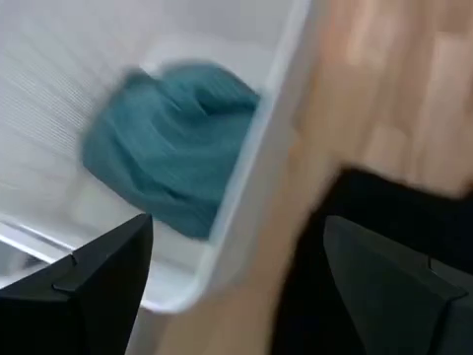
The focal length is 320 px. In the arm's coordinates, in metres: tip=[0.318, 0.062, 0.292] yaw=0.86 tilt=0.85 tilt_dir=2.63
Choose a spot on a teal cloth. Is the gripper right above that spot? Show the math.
Teal cloth: at (164, 138)
Spot straight below the gripper: (277, 312)
Error right in the image: about -0.090 m
Error up in the image: about 0.151 m
Image right, in the arm's axes = (cos(yaw), sin(yaw)) = (cos(0.86), sin(0.86)) = (0.652, 0.758)
Image up, in the arm's axes = (-sin(yaw), cos(yaw)) = (-0.758, 0.652)
Move = error right * image right + error up * image up = -0.090 * (0.652, 0.758) + 0.151 * (-0.758, 0.652) = (-0.173, 0.030) m
New position = tip + move = (0.318, 0.062) + (-0.173, 0.030) = (0.145, 0.092) m
Length of the move = sqrt((-0.173)^2 + 0.030^2) = 0.176 m
Lined up (within 0.02 m)? 0.176 >= 0.02, so no
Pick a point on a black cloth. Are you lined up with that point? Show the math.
Black cloth: at (463, 231)
Spot straight below the gripper: (277, 312)
Error right in the image: about 0.197 m
Error up in the image: about 0.069 m
Image right, in the arm's axes = (cos(yaw), sin(yaw)) = (cos(0.86), sin(0.86)) = (0.652, 0.758)
Image up, in the arm's axes = (-sin(yaw), cos(yaw)) = (-0.758, 0.652)
Move = error right * image right + error up * image up = 0.197 * (0.652, 0.758) + 0.069 * (-0.758, 0.652) = (0.076, 0.194) m
New position = tip + move = (0.318, 0.062) + (0.076, 0.194) = (0.394, 0.256) m
Length of the move = sqrt(0.076^2 + 0.194^2) = 0.208 m
Lined up (within 0.02 m)? 0.208 >= 0.02, so no
